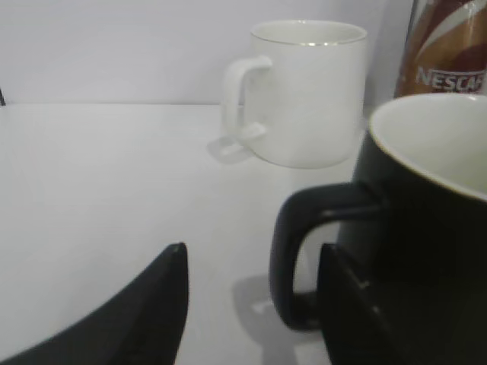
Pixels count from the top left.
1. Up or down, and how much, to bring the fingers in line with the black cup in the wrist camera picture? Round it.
Should be 2 centimetres up.
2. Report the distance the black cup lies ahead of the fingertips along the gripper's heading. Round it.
I'd say 5 centimetres.
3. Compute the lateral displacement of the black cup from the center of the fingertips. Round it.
8 centimetres to the right, roughly.
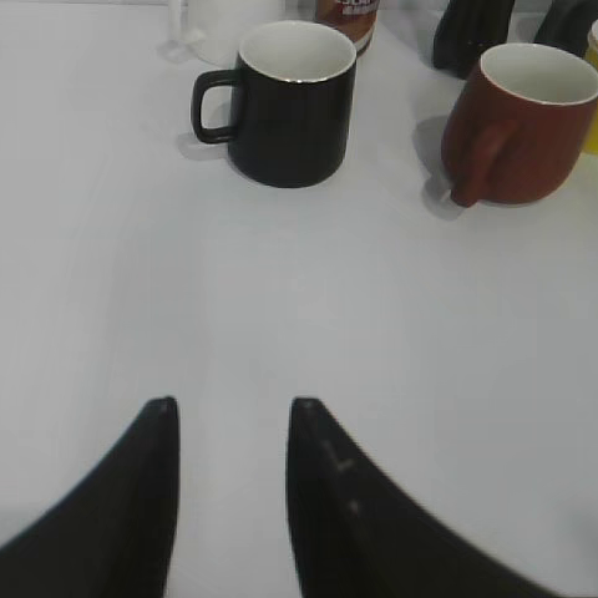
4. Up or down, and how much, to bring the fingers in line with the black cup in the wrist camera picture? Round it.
Should be 4 centimetres up.
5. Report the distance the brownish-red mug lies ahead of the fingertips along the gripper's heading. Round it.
I'd say 30 centimetres.
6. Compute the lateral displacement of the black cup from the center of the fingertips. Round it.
3 centimetres to the right, roughly.
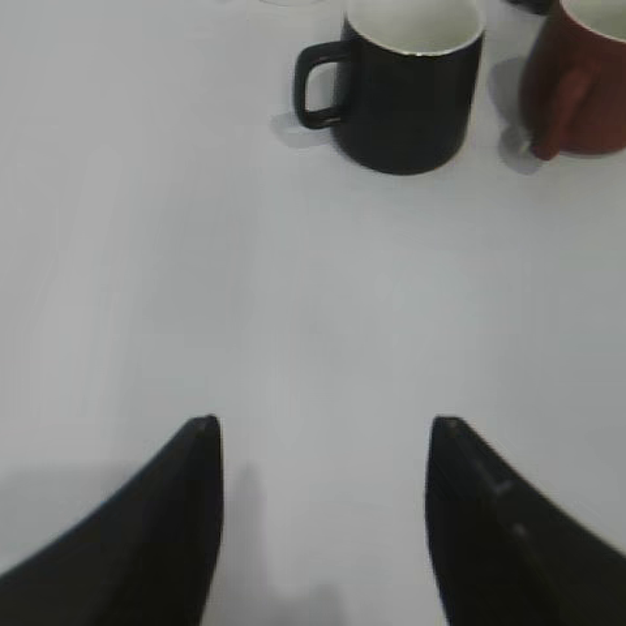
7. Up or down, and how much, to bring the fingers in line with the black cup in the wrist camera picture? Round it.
Should be 7 centimetres up.
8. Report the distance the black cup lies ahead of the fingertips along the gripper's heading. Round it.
I'd say 27 centimetres.
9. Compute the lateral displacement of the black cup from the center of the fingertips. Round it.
5 centimetres to the right, roughly.
